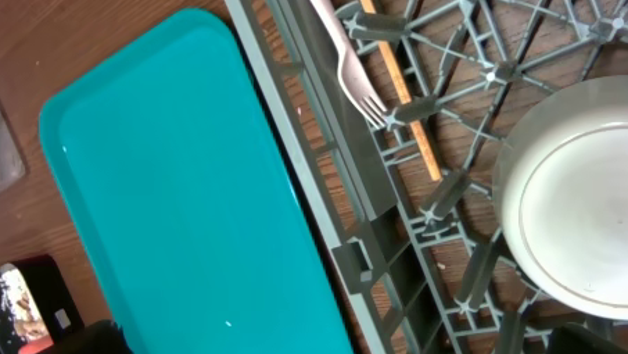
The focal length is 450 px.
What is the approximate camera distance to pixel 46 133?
0.510 meters

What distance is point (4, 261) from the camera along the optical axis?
0.653 metres

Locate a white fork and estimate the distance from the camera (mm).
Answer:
(327, 24), 293 mm

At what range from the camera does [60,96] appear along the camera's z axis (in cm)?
48.1

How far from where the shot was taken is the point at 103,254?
0.531m

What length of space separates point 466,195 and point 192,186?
0.845 feet

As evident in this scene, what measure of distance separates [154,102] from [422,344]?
32.1cm

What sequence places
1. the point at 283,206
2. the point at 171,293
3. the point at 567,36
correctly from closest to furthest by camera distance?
1. the point at 567,36
2. the point at 283,206
3. the point at 171,293

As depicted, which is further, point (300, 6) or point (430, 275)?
point (430, 275)

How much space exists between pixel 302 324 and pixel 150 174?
21.2 centimetres

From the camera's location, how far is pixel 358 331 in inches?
15.12

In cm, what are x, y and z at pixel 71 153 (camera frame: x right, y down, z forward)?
(-27.1, -2.6, 51.6)

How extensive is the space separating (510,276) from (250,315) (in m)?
0.249

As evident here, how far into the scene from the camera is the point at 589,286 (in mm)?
196

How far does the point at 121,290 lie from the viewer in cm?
53.3

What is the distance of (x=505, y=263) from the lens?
0.978 ft

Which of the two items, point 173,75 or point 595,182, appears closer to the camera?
point 595,182

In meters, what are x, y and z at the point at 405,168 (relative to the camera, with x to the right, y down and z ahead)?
(0.067, -0.006, 0.324)
